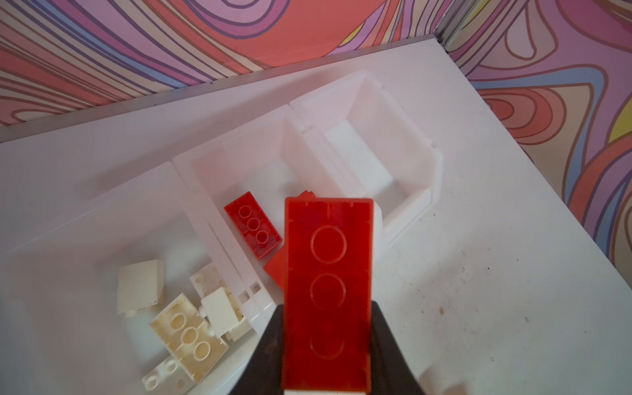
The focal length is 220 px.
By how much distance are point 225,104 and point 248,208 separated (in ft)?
0.529

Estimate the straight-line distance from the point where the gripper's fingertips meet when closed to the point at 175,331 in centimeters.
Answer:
17.0

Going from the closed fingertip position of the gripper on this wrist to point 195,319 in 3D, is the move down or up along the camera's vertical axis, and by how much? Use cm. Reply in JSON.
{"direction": "down", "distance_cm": 5.5}

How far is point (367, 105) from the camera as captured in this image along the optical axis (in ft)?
0.972

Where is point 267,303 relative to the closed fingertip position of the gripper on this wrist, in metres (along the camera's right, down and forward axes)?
(-0.038, 0.027, 0.073)

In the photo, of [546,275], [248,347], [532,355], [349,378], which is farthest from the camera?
[546,275]

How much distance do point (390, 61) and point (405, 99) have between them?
8.6cm

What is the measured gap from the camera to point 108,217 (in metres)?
0.178

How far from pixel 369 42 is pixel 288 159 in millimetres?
320

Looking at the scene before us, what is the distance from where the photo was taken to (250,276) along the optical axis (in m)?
0.170

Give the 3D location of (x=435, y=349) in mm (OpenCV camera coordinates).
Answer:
(137, 169, 257)

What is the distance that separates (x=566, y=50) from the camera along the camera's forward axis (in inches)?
14.40

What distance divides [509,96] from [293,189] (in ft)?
1.622

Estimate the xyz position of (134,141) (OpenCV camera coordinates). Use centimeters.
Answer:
(-22.4, -6.0, 26.9)

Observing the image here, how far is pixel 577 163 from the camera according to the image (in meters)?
0.402

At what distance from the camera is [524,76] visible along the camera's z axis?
16.68 inches

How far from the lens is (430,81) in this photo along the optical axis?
0.420 meters

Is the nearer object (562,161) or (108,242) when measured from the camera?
(108,242)

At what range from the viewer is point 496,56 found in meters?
0.452

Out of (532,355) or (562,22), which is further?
(562,22)

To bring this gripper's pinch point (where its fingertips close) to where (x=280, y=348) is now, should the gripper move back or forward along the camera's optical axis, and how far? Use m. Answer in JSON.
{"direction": "back", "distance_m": 0.017}

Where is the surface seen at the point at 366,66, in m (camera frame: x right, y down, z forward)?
(0.087, -0.215, 0.400)

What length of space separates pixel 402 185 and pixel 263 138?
0.201 m

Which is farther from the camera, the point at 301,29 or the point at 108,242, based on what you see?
the point at 301,29

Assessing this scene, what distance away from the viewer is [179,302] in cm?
20.1

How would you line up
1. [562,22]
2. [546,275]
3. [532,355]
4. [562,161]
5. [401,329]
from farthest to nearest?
1. [562,161]
2. [562,22]
3. [546,275]
4. [532,355]
5. [401,329]

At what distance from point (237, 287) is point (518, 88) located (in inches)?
23.31
